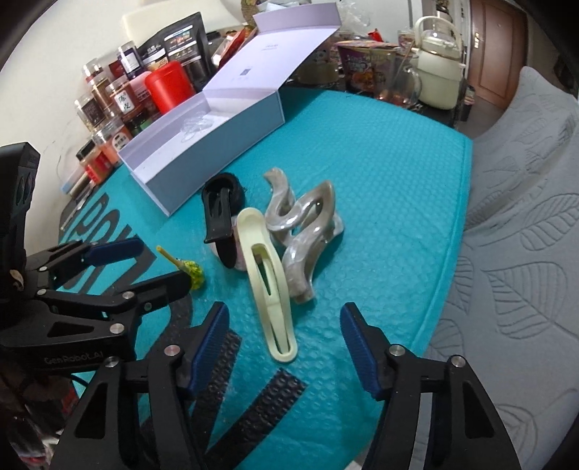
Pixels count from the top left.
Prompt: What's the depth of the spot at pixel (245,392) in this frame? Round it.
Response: 14 cm.

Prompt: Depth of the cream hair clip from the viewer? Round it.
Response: 15 cm.

